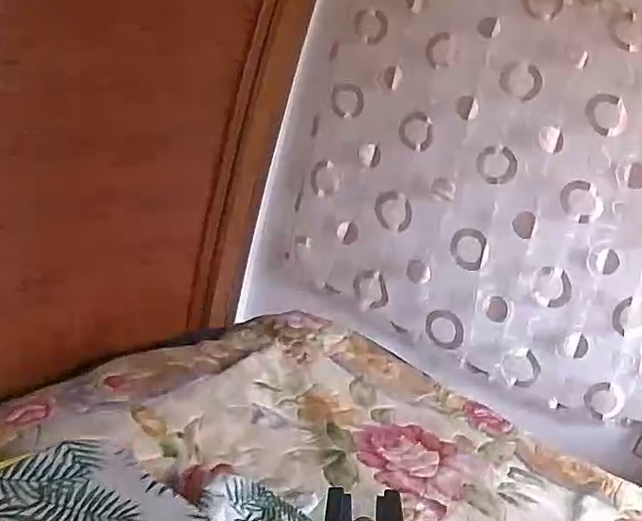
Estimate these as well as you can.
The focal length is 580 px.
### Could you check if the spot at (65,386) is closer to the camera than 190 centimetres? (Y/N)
Y

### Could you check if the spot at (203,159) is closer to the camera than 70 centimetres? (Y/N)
N

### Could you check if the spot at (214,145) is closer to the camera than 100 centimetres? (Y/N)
N

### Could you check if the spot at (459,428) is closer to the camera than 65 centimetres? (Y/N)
N

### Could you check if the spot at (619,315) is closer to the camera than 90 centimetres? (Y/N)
N

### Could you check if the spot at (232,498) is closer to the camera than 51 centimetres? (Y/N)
N

